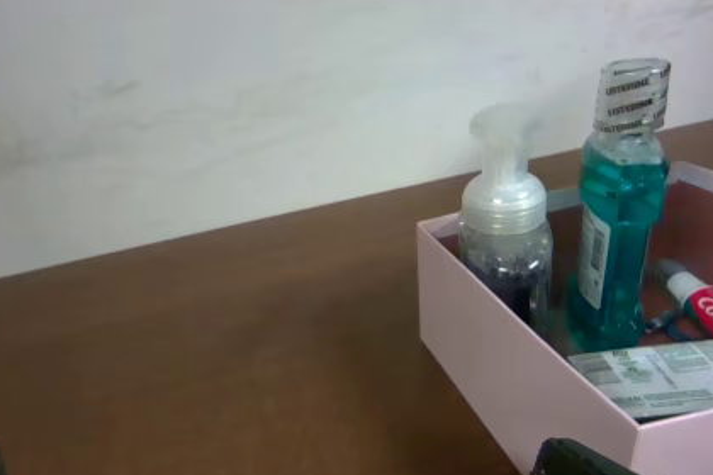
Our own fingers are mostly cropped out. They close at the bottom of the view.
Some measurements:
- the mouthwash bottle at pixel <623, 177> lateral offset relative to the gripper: 18 cm to the right
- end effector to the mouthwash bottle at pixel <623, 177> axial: 21 cm
